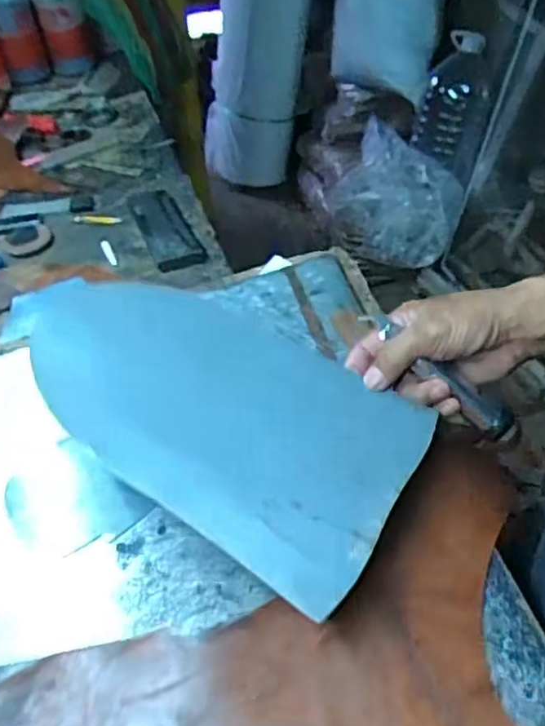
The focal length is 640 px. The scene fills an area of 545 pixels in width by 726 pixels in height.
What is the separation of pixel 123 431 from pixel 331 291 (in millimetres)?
253

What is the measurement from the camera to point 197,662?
1.362ft

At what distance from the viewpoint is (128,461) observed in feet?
1.445

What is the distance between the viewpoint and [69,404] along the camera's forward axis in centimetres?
47.9

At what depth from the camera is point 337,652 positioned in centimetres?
41.1

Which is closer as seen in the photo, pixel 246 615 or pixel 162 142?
pixel 246 615

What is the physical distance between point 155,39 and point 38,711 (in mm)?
1219

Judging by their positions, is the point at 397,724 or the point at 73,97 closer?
the point at 397,724

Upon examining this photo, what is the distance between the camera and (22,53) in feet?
3.485

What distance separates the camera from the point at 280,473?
1.431 ft

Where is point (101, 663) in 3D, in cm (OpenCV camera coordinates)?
(-11.2, 19.6, 42.2)

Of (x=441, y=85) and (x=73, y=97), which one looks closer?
(x=73, y=97)

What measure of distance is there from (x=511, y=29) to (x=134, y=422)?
1652 millimetres

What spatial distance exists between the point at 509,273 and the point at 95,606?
171.8cm

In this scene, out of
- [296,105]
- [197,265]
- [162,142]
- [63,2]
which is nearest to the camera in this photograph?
[197,265]

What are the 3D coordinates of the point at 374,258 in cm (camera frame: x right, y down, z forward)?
(29.6, -30.2, 184.8)

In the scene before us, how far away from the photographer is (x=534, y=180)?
1837 mm

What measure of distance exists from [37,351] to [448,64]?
1543 mm

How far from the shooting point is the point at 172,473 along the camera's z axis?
1.421 feet

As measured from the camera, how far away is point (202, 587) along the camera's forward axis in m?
0.451

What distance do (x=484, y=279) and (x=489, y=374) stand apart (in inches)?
60.06

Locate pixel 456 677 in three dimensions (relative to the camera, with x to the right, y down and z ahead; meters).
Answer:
(0.115, 0.197, 0.398)

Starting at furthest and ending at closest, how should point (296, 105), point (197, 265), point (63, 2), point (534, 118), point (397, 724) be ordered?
1. point (296, 105)
2. point (534, 118)
3. point (63, 2)
4. point (197, 265)
5. point (397, 724)
